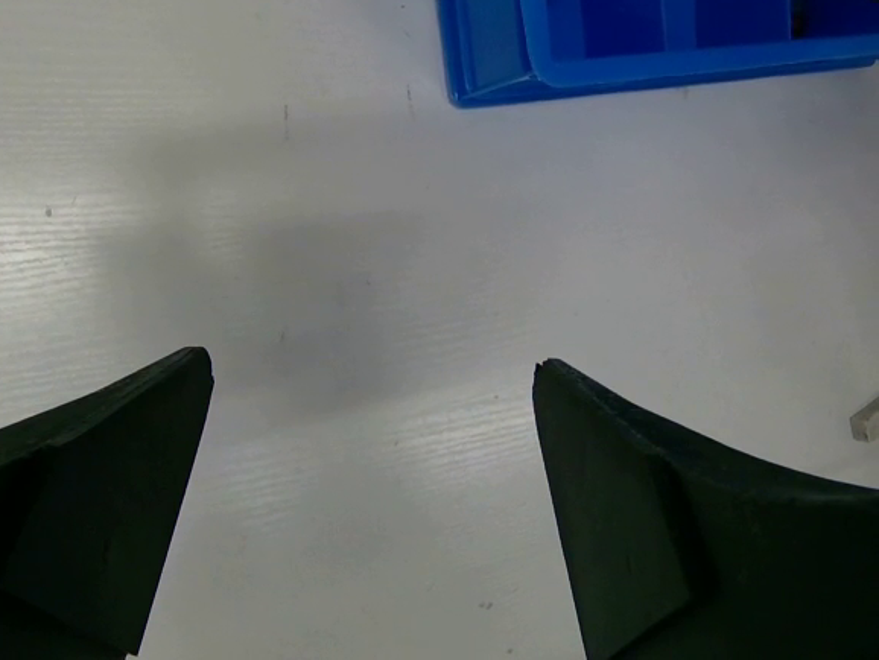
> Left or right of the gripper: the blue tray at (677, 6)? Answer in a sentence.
For alignment with the blue tray at (677, 6), the direction of travel is right.
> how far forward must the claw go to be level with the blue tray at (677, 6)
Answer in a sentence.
For the fingertips to be even with the blue tray at (677, 6), the arm must advance 26.5cm.
